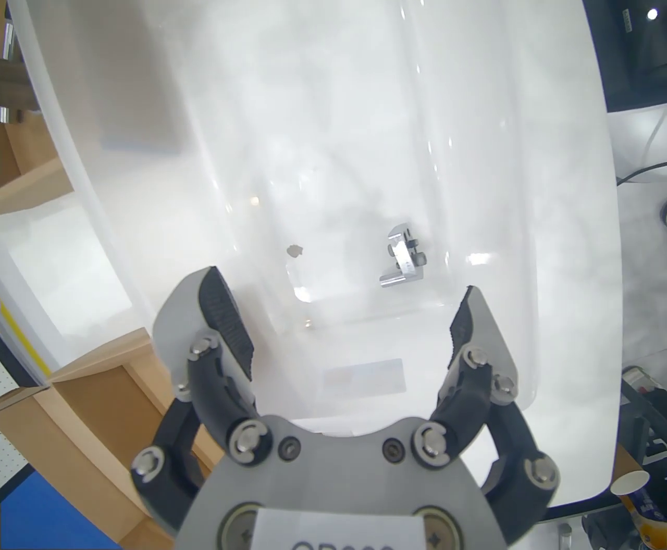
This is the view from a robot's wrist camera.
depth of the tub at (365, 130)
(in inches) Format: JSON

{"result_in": 6.8}

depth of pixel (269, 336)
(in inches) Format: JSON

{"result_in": 9.2}

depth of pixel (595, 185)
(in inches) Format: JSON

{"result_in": 6.4}

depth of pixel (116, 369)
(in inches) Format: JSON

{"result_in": 11.7}

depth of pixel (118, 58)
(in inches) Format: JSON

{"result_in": 5.7}

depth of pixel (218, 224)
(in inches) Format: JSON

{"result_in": 8.1}

